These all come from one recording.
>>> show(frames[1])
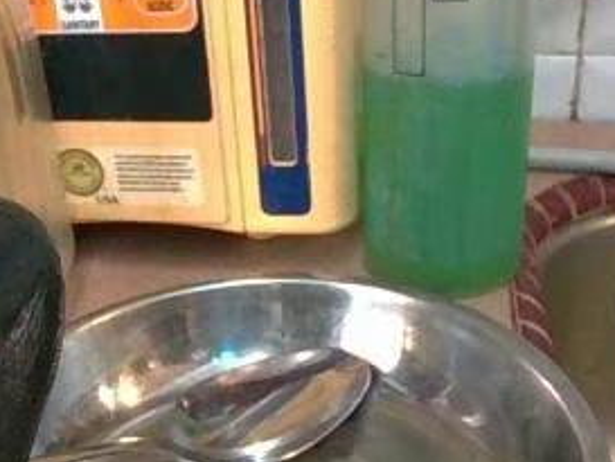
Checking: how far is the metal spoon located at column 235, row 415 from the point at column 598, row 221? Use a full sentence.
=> A string stretched from the metal spoon located at column 235, row 415 to the point at column 598, row 221 would measure 21.4 cm.
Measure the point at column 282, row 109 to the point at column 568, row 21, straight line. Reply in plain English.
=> Straight-line distance, the point at column 282, row 109 to the point at column 568, row 21: 22.0 cm.
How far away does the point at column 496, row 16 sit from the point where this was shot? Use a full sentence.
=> The point at column 496, row 16 lies at roughly 28.6 cm from the camera.
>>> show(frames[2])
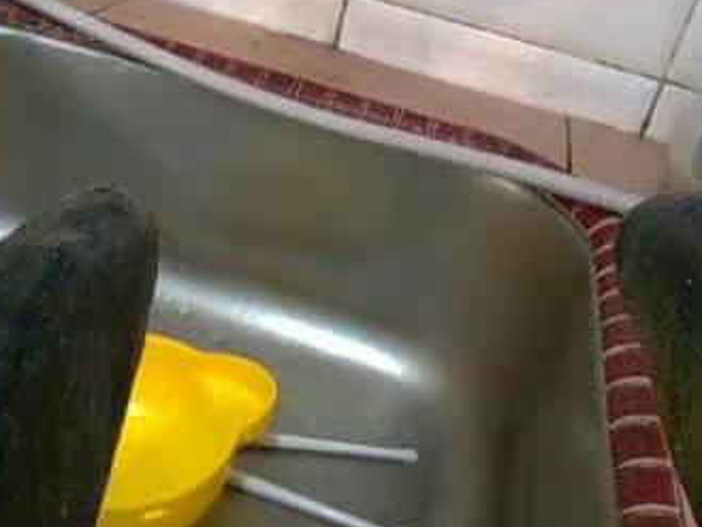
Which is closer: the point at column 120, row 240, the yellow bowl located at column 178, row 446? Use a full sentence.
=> Checking the point at column 120, row 240 against the yellow bowl located at column 178, row 446, the one with less depth is the point at column 120, row 240.
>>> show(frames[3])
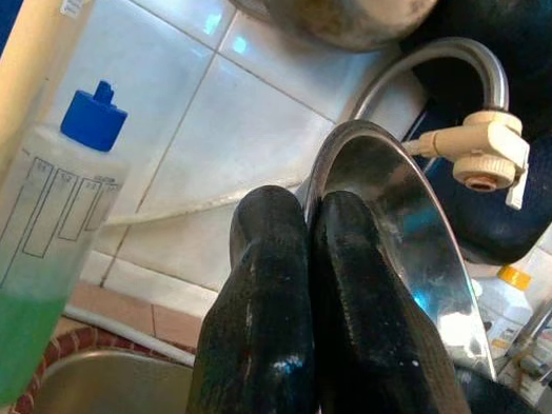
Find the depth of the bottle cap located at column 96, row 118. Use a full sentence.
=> The bottle cap located at column 96, row 118 is at a depth of 23.4 cm.
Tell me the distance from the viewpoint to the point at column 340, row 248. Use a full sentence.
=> The depth of the point at column 340, row 248 is 7.6 cm.
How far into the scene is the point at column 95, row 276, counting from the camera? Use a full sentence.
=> Looking through the camera, the point at column 95, row 276 is about 43.8 cm away.
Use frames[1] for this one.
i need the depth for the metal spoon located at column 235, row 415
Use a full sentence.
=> The metal spoon located at column 235, row 415 sits 26.4 cm from the camera.
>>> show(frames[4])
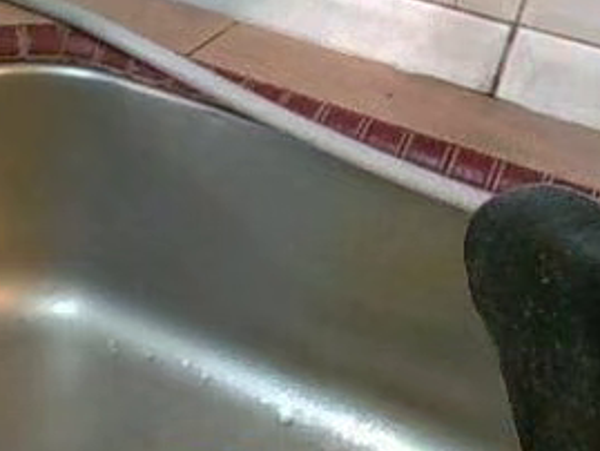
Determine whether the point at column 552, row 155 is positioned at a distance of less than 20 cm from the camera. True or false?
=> false
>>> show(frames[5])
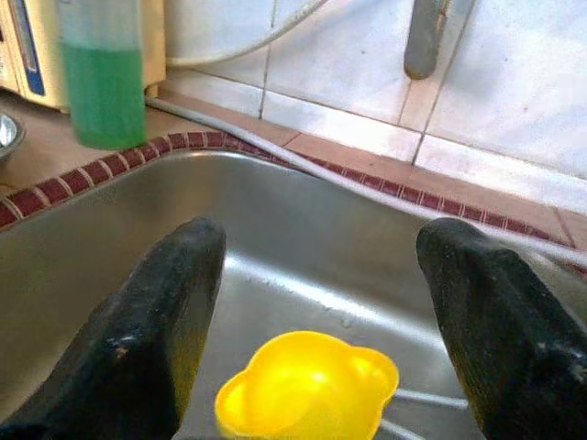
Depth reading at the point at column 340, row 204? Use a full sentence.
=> The distance between the lens and the point at column 340, row 204 is 35.9 cm.
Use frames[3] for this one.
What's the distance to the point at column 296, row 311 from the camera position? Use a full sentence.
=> The range from the camera to the point at column 296, row 311 is 6.2 cm.
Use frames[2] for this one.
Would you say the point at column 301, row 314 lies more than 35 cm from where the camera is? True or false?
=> true
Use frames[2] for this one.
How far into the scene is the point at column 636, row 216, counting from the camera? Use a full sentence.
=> The estimated depth of the point at column 636, row 216 from the camera is 10.1 cm.
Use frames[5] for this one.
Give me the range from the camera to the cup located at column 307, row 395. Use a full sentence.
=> The cup located at column 307, row 395 appears at a camera distance of 31.2 cm.
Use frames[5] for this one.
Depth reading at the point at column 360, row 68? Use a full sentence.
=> The depth of the point at column 360, row 68 is 38.7 cm.
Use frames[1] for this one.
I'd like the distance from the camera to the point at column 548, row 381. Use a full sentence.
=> Looking through the camera, the point at column 548, row 381 is about 23.4 cm away.
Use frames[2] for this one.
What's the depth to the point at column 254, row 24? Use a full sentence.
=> The photo places the point at column 254, row 24 at a depth of 52.5 cm.
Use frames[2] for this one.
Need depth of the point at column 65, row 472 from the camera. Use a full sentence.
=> From where the picture was taken, the point at column 65, row 472 is about 7.4 cm away.
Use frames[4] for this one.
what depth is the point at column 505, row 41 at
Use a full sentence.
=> The point at column 505, row 41 appears at a camera distance of 43.6 cm.
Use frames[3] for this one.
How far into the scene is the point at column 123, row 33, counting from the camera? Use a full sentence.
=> The camera is separated from the point at column 123, row 33 by 37.7 cm.
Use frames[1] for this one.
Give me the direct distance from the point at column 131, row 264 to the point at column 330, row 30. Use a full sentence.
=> distance from the point at column 131, row 264 to the point at column 330, row 30 is roughly 12.2 cm
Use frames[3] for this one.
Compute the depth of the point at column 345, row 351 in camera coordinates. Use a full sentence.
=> Seen from the camera, the point at column 345, row 351 lies at a depth of 6.1 cm.
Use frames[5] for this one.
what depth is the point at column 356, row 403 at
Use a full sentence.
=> The point at column 356, row 403 sits 29.8 cm from the camera.
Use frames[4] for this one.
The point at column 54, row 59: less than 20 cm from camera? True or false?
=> false
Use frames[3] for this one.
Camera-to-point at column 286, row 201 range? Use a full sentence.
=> Relative to the camera, the point at column 286, row 201 sits at a depth of 9.7 cm.
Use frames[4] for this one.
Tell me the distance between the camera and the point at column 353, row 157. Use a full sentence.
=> Seen from the camera, the point at column 353, row 157 lies at a depth of 38.1 cm.
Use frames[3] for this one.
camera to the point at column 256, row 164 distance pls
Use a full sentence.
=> In camera coordinates, the point at column 256, row 164 has a depth of 46.2 cm.
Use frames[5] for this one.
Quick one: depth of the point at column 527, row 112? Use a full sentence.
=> The z-distance from the camera to the point at column 527, row 112 is 35.1 cm.
